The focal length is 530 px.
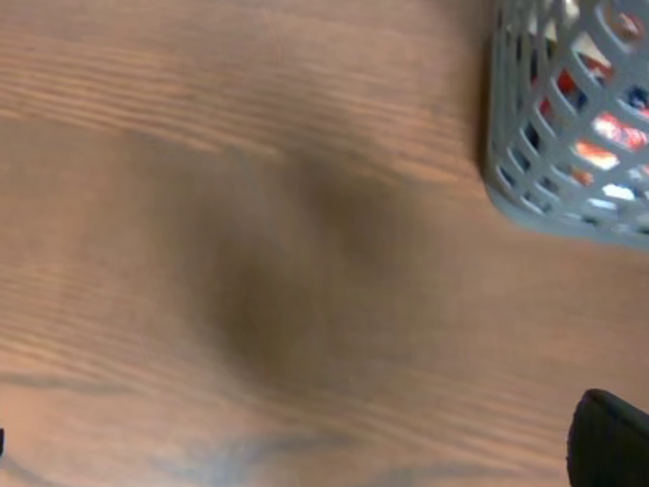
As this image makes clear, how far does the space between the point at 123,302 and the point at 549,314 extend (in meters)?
0.288

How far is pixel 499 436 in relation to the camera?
1.144ft

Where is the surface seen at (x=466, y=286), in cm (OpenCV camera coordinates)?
(9.5, 2.9, 38.2)

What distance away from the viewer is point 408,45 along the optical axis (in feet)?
1.482

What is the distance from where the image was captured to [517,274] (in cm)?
39.0

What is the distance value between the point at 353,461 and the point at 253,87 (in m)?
0.282

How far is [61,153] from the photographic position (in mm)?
379

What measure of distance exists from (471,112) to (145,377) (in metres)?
0.313

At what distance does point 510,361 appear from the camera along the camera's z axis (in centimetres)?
36.7

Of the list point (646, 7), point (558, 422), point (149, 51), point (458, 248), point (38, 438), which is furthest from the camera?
point (149, 51)

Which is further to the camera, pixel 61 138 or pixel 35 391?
pixel 61 138

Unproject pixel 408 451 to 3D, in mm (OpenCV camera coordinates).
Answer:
(50, 128, 338)

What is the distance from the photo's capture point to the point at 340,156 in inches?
15.99

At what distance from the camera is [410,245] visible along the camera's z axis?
0.388 metres

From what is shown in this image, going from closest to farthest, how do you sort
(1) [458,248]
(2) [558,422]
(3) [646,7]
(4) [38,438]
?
1. (3) [646,7]
2. (4) [38,438]
3. (2) [558,422]
4. (1) [458,248]

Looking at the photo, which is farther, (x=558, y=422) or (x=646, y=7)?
(x=558, y=422)

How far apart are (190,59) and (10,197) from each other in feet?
0.585

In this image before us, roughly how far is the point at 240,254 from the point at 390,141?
14.6cm

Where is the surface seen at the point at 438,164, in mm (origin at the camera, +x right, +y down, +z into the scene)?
(83, -59, 414)

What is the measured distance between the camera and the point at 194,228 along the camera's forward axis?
1.217 ft

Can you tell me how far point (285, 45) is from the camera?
0.438 meters

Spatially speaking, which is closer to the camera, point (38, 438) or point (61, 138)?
point (38, 438)

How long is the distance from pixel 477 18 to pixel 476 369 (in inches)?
11.60
